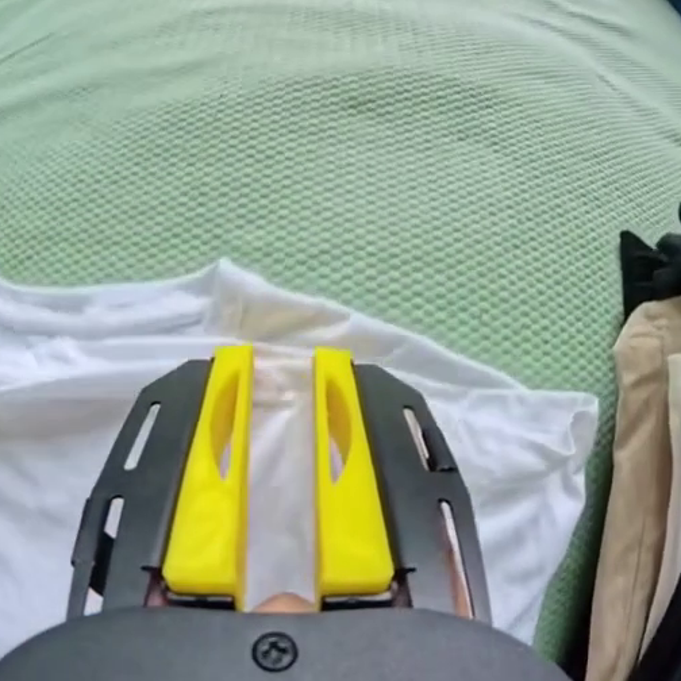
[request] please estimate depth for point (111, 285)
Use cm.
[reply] Approximately 17.4cm
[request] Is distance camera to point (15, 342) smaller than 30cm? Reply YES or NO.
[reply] YES
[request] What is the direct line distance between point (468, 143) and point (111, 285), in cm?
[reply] Approximately 23.3cm
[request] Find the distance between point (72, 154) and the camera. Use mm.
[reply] Approximately 191mm
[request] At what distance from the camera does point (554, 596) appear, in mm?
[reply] Approximately 162mm
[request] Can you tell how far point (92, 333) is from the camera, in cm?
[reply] Approximately 16.9cm
